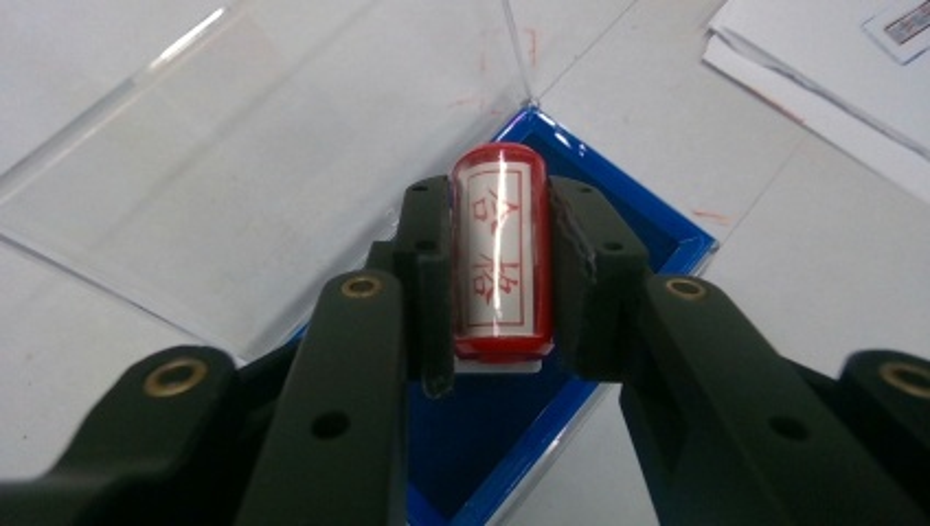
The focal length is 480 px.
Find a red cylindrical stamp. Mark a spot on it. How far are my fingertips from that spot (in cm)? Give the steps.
Where the fingertips would meet: pixel (486, 242), depth ≈ 10.8 cm
Red cylindrical stamp: pixel (501, 288), depth ≈ 10.1 cm
Forward = object depth - fingertip depth = 10.1 - 10.8 = -0.7 cm
Right of the fingertips ≈ 0.3 cm
Down from the fingertips ≈ 1.0 cm
Straight-line distance = √(forward² + right² + down²) = √((-0.7)² + 0.3² + 1.0²) = 1.3 cm
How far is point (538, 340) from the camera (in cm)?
10.1
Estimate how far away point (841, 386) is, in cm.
6.5
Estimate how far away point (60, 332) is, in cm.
17.5
